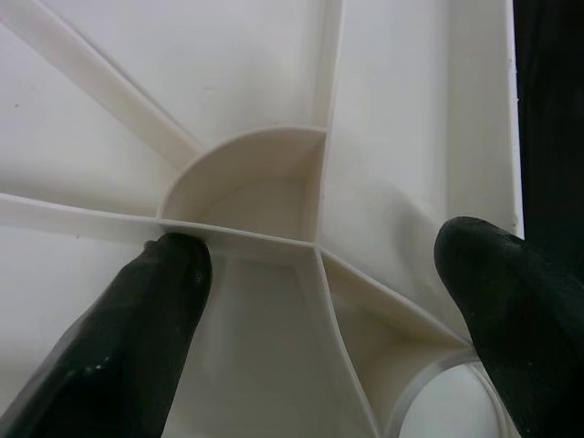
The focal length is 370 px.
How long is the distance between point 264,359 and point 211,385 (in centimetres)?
1.5

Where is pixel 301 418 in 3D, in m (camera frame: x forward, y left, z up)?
(0.093, -0.002, -0.053)

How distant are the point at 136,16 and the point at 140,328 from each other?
10.7 centimetres

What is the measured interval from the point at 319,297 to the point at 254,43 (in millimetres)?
95

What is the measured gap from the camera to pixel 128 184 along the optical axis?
0.102 metres

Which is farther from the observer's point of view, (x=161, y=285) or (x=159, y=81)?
(x=159, y=81)

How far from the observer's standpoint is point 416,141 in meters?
0.128

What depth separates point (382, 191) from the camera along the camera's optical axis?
0.118 meters

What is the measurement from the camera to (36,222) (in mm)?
94

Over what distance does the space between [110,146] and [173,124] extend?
0.022 m

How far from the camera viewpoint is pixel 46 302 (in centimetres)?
9.3

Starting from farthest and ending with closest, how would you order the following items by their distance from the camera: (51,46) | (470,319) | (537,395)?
(51,46)
(470,319)
(537,395)

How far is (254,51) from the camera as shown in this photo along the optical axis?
5.13 inches

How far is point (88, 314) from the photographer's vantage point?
6.1cm

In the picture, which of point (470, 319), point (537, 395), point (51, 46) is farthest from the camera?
point (51, 46)

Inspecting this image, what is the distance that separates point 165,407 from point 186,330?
1.5 cm

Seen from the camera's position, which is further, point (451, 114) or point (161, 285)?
point (451, 114)

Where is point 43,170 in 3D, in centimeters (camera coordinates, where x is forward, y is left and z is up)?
(10.4, 7.3, 1.4)

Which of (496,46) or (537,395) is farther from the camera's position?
(496,46)

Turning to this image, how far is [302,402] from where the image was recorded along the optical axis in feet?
0.310

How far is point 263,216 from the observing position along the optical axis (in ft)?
0.351

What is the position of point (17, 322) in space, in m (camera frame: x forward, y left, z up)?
(0.092, 0.072, -0.027)

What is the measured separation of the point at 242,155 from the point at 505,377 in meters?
0.080
